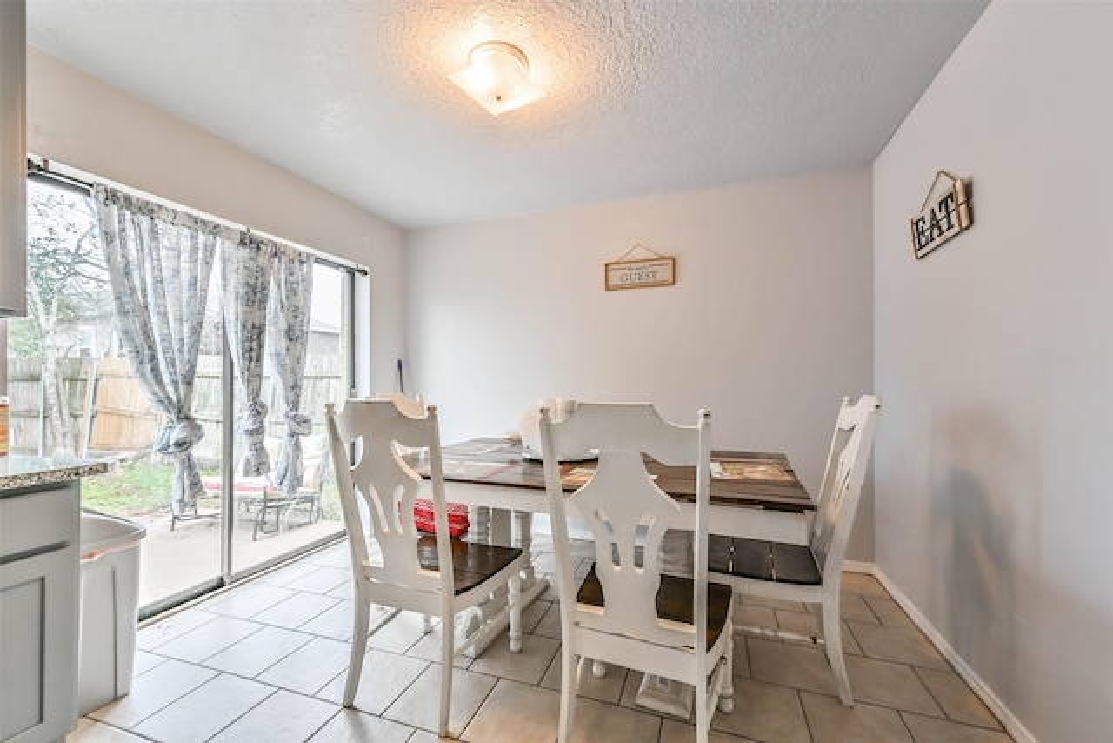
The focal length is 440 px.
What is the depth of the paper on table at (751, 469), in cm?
177.8
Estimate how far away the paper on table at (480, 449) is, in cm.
245.3
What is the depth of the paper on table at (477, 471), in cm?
187.2
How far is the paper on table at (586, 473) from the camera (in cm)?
170.5
